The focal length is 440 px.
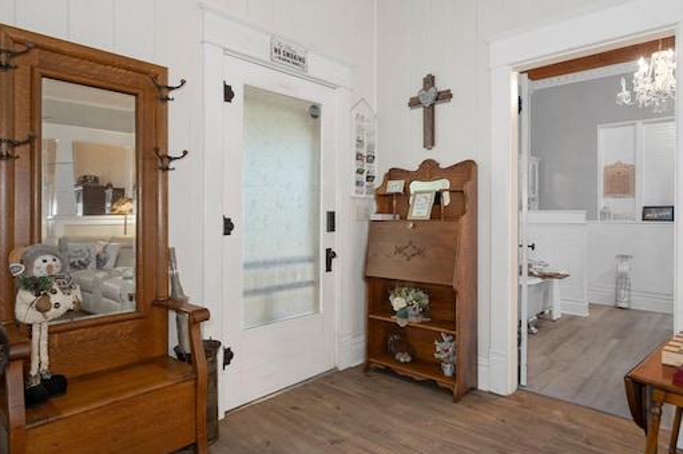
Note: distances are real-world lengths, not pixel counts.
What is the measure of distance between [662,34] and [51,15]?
10.2 ft

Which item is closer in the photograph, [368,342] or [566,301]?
[368,342]

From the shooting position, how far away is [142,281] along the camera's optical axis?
2.33m

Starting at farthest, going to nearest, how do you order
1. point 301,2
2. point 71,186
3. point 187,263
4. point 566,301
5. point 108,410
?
1. point 566,301
2. point 301,2
3. point 187,263
4. point 71,186
5. point 108,410

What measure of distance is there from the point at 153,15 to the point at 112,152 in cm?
79

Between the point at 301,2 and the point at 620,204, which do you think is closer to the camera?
the point at 301,2

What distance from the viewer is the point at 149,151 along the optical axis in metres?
2.35

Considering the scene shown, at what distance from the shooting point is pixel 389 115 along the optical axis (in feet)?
11.7

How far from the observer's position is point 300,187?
3174 millimetres

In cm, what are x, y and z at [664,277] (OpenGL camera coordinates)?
(411, -64, -532)

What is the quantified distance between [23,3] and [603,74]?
264 inches

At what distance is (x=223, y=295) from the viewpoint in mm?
2724

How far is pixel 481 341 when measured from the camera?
3009 millimetres

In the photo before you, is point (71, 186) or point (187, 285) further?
point (187, 285)

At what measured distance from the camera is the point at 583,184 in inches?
247

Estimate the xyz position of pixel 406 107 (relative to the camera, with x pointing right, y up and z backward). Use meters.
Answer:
(0.53, 0.95, -3.43)

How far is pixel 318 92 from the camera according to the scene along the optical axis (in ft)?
10.6

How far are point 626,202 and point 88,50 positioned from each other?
21.1 feet

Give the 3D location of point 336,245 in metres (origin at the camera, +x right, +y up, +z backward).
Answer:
(-0.03, -0.14, -3.36)

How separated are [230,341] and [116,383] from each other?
844mm

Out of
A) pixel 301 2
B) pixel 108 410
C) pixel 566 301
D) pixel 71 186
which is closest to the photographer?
pixel 108 410

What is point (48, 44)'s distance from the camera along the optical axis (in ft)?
6.63

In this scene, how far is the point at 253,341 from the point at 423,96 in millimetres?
2130
